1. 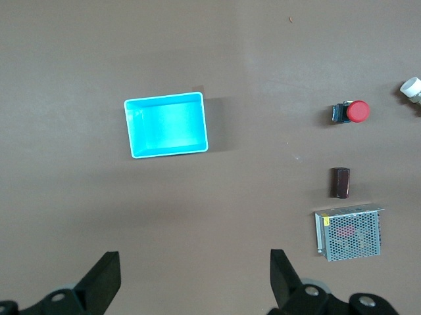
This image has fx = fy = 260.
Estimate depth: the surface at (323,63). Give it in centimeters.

51.2

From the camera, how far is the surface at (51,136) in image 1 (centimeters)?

54.8

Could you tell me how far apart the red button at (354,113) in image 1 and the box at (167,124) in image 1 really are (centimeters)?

36.0

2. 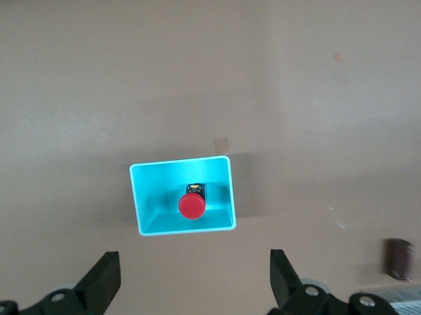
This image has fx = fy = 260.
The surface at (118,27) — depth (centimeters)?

40.9

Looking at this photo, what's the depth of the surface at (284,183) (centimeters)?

42.9

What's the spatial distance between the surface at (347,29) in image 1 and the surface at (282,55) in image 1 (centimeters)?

13.8

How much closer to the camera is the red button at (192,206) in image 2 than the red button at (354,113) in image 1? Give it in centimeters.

9.5

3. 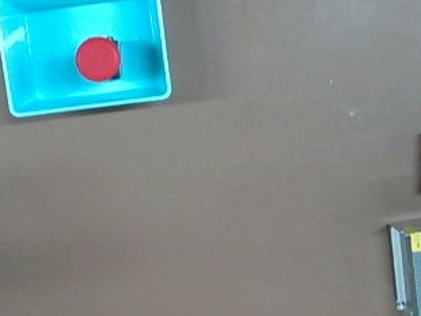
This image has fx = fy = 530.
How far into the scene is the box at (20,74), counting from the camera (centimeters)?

47.1

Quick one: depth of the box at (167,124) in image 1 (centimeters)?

53.6

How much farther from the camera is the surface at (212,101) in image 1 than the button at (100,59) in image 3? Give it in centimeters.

8.6

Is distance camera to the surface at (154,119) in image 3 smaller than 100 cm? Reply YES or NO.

YES

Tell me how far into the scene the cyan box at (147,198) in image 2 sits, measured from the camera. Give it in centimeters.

40.9

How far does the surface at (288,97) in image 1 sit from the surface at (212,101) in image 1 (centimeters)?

15.6

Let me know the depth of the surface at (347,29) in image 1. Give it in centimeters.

50.2

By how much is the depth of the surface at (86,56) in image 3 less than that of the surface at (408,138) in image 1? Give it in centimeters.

8.9

